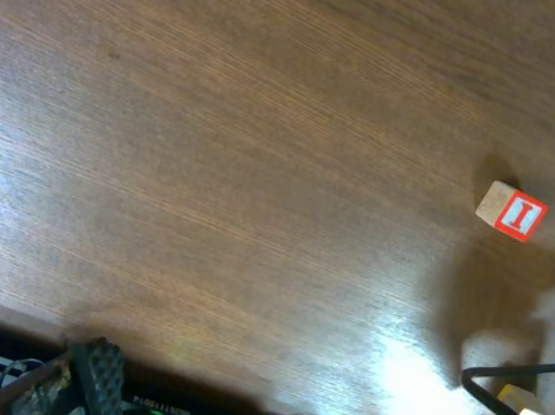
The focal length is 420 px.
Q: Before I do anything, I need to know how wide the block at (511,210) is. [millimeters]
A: 41
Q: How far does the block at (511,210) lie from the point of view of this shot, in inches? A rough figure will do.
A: 12
